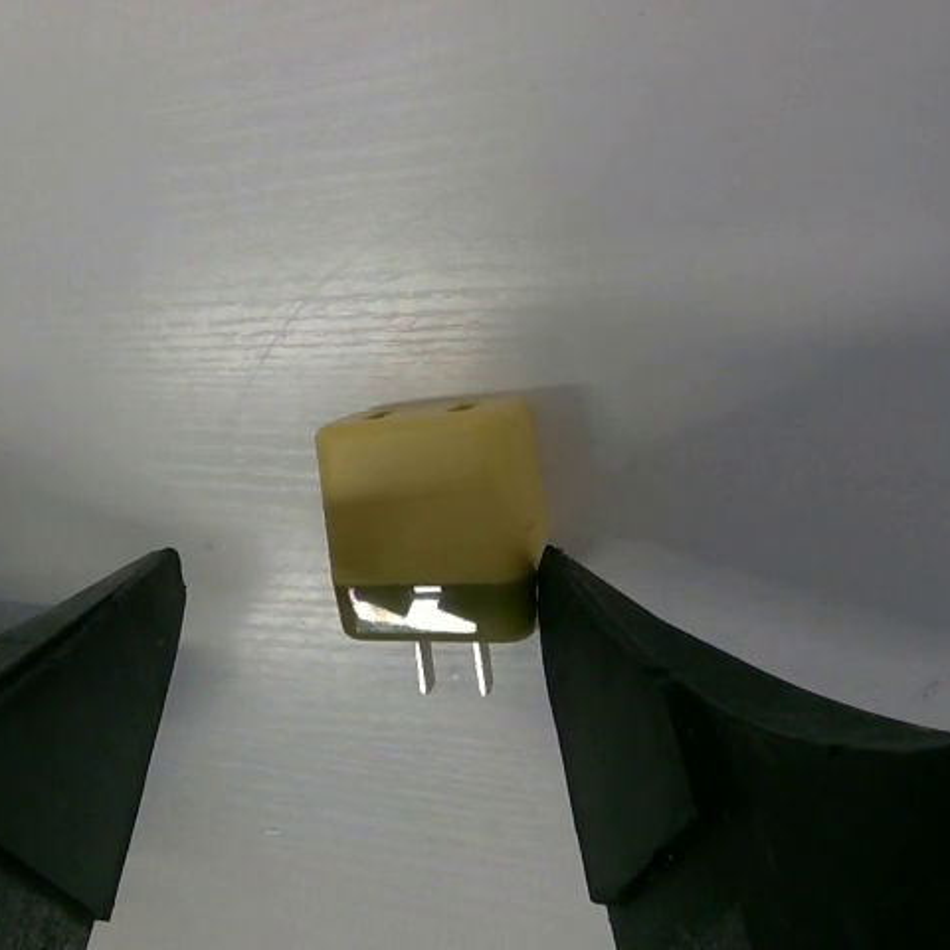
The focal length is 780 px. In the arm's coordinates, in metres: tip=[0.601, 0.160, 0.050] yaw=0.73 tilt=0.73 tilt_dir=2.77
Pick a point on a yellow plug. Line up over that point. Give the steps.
Yellow plug: pixel (436, 523)
Spot straight below the gripper: (356, 567)
Offset right in the picture ≈ 0.016 m
Offset up in the picture ≈ 0.010 m
Picture right, in the arm's axes = (cos(yaw), sin(yaw)) = (cos(0.73), sin(0.73)) = (0.745, 0.667)
Picture up, in the arm's axes = (-sin(yaw), cos(yaw)) = (-0.667, 0.745)
Move = offset right × picture right + offset up × picture up = 0.016 × (0.745, 0.667) + 0.010 × (-0.667, 0.745) = (0.005, 0.018) m
Goal = tip + move = (0.601, 0.160) + (0.005, 0.018) = (0.606, 0.178) m
Distance to move = √(0.005² + 0.018²) = 0.019 m
Already lined up (within 0.02 m)? 0.019 < 0.02, so yes
